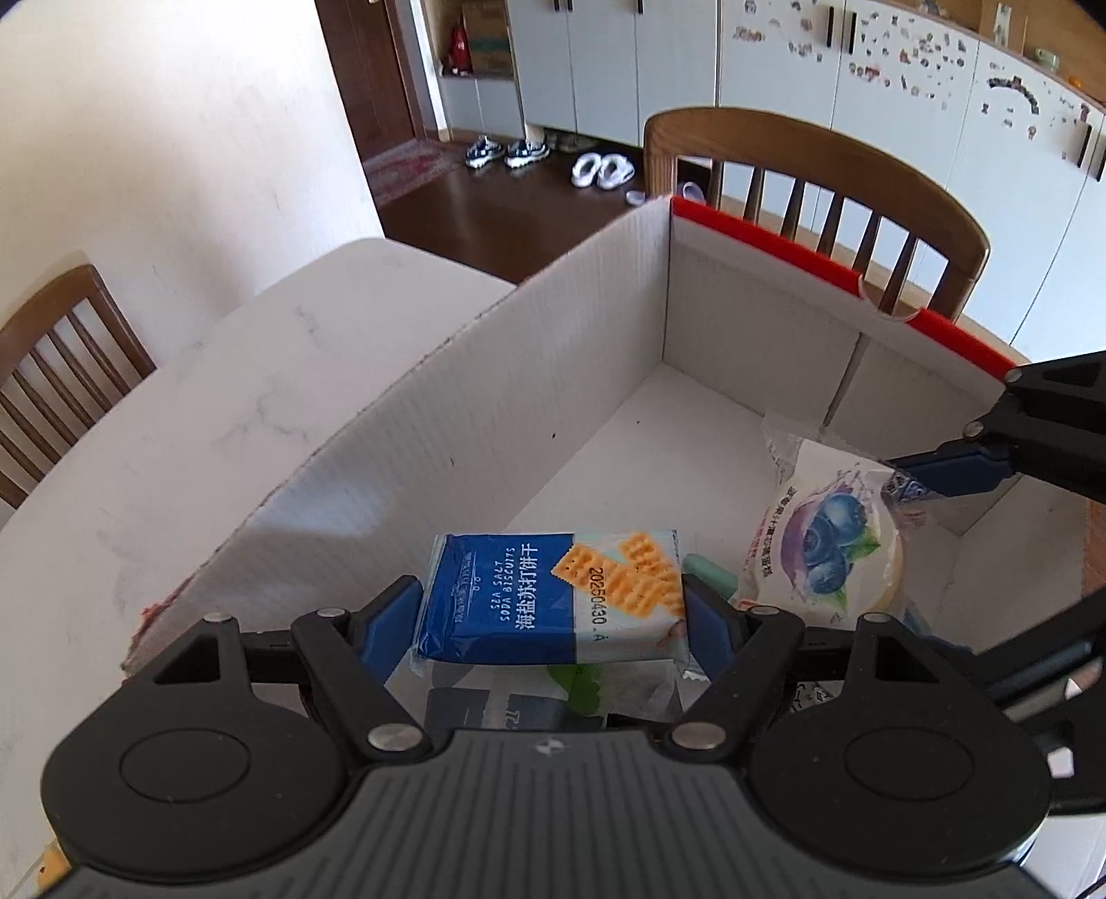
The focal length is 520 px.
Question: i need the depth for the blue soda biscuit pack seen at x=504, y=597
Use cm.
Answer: Approx. 13.5 cm.

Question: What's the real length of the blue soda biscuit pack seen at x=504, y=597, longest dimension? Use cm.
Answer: Approx. 7.1 cm.

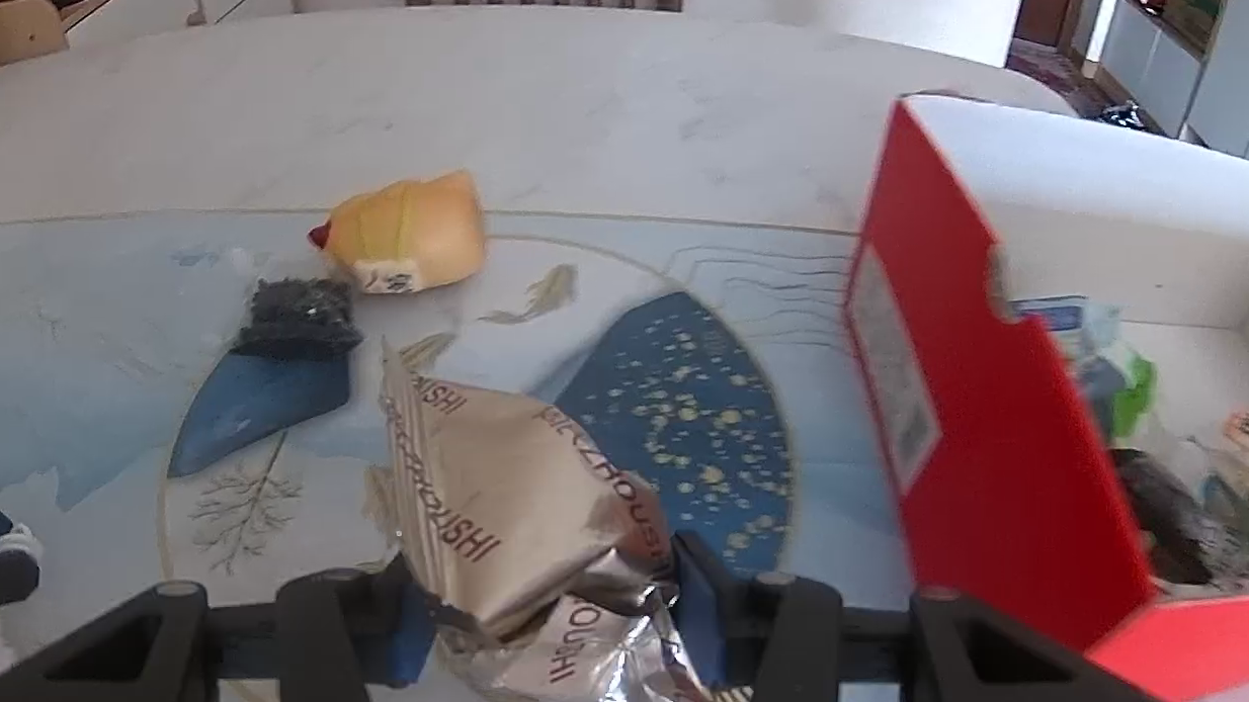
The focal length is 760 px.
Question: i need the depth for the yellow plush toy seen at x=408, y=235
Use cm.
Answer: Approx. 30.3 cm.

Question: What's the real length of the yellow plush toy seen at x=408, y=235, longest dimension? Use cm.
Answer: Approx. 6.7 cm.

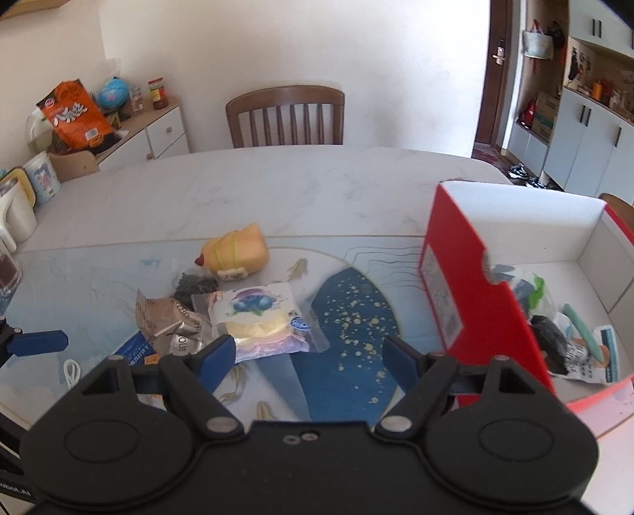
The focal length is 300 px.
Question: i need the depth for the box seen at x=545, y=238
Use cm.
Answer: Approx. 27.3 cm.

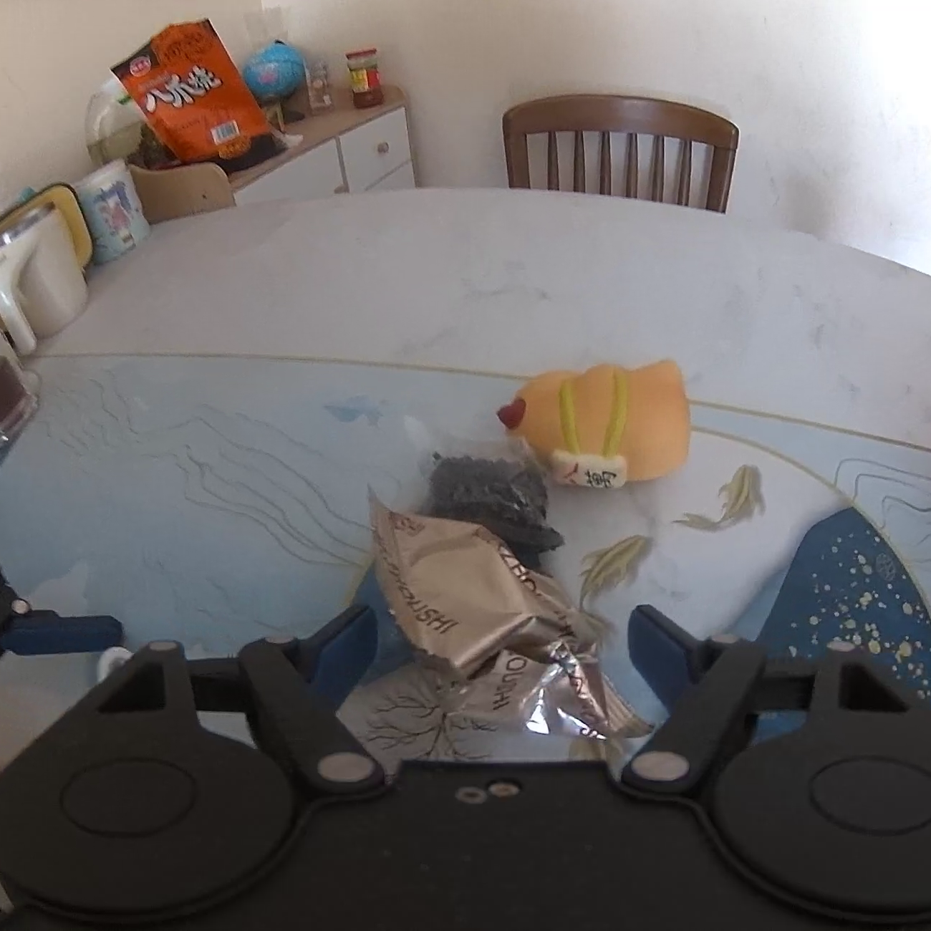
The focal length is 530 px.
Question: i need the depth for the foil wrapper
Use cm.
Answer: Approx. 11.9 cm.

